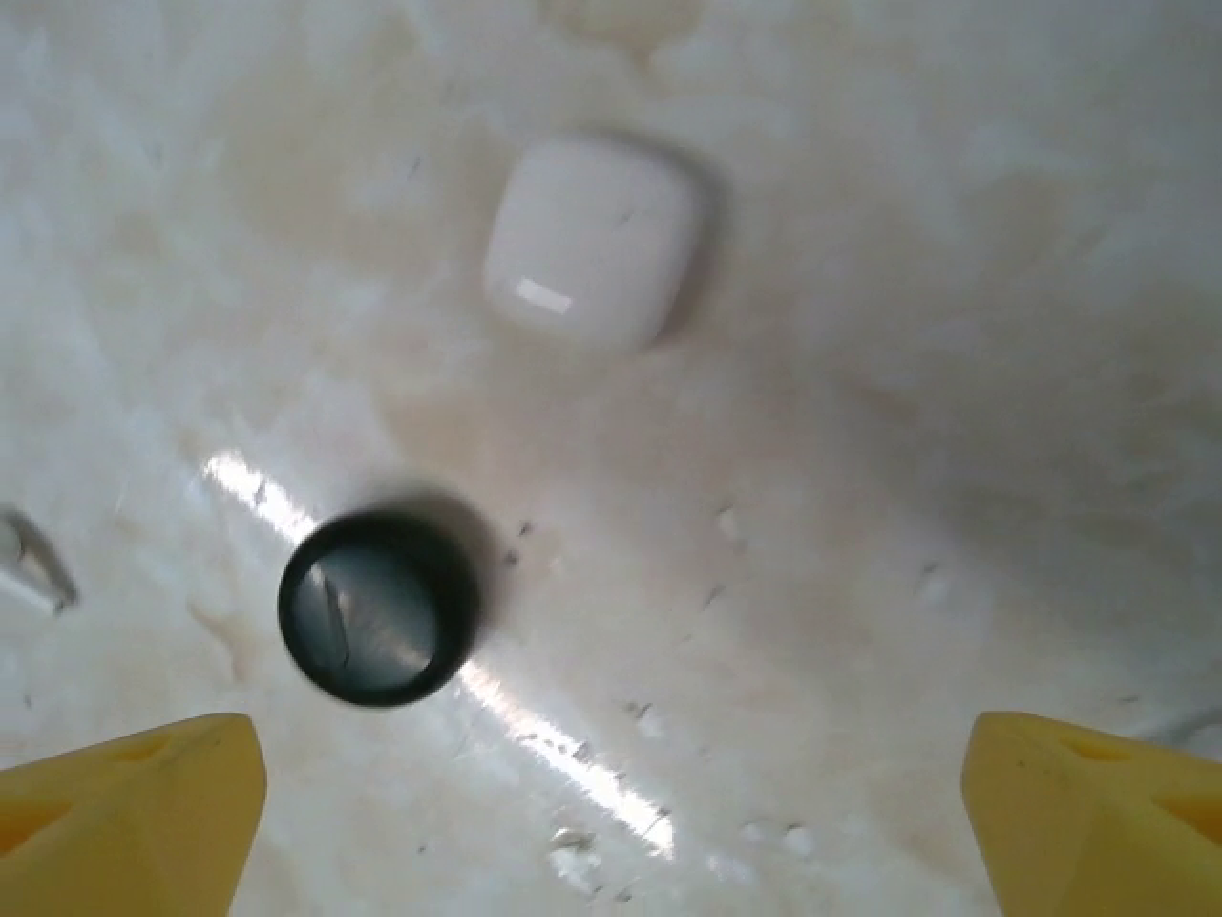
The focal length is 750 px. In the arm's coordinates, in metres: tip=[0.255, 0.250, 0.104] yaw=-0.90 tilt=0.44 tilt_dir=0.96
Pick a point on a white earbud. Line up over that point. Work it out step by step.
White earbud: pixel (29, 562)
Going straight down, the gripper lands at: (663, 596)
Offset right in the image ≈ -0.178 m
Offset up in the image ≈ 0.006 m
Image right, in the arm's axes = (cos(yaw), sin(yaw)) = (cos(-0.90), sin(-0.90)) = (0.622, -0.783)
Image up, in the arm's axes = (-sin(yaw), cos(yaw)) = (0.783, 0.622)
Move = offset right · image right + offset up · image up = -0.178 · (0.622, -0.783) + 0.006 · (0.783, 0.622) = (-0.106, 0.143) m
New position = tip + move = (0.255, 0.250) + (-0.106, 0.143) = (0.149, 0.393) m
Distance to move = √((-0.106)² + 0.143²) = 0.178 m
Lined up already (within 0.02 m)? 0.178 ≥ 0.02, so no
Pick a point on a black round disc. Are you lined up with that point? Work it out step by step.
Black round disc: pixel (377, 604)
Going straight down, the gripper lands at: (663, 596)
Offset right in the image ≈ -0.067 m
Offset up in the image ≈ 0.001 m
Image right, in the arm's axes = (cos(yaw), sin(yaw)) = (cos(-0.90), sin(-0.90)) = (0.622, -0.783)
Image up, in the arm's axes = (-sin(yaw), cos(yaw)) = (0.783, 0.622)
Move = offset right · image right + offset up · image up = -0.067 · (0.622, -0.783) + 0.001 · (0.783, 0.622) = (-0.041, 0.053) m
New position = tip + move = (0.255, 0.250) + (-0.041, 0.053) = (0.214, 0.303) m
Distance to move = √((-0.041)² + 0.053²) = 0.067 m
Lined up (within 0.02 m)? 0.067 ≥ 0.02, so no
